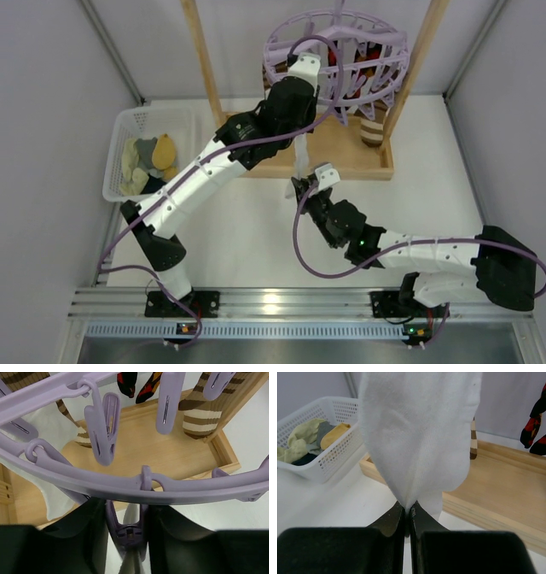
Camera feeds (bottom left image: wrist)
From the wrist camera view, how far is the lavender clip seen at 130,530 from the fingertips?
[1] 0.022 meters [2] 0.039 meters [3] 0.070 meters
2
